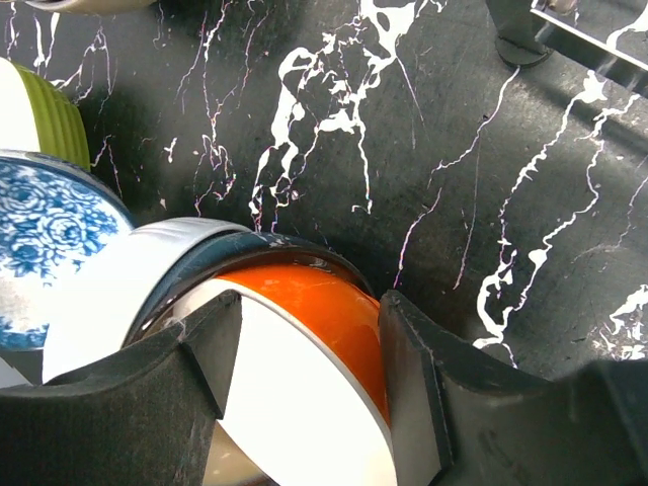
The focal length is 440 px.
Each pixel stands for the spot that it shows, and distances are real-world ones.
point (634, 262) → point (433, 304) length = 8.4 centimetres.
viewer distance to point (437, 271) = 20.9 centimetres.
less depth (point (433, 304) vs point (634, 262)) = Point (634, 262).
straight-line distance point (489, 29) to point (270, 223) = 14.2 centimetres.
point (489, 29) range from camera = 18.2 centimetres.
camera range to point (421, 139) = 20.2 centimetres.
